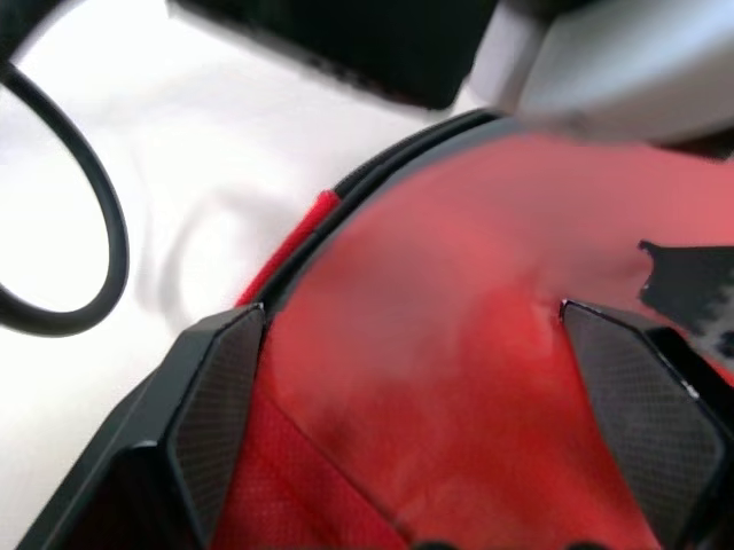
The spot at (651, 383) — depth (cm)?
7.2 cm
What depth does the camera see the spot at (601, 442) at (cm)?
9.2 cm
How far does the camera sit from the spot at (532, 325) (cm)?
10.5 cm
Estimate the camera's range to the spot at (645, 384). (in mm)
74 mm
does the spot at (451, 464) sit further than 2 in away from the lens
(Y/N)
Y
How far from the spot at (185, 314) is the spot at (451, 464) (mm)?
76 mm
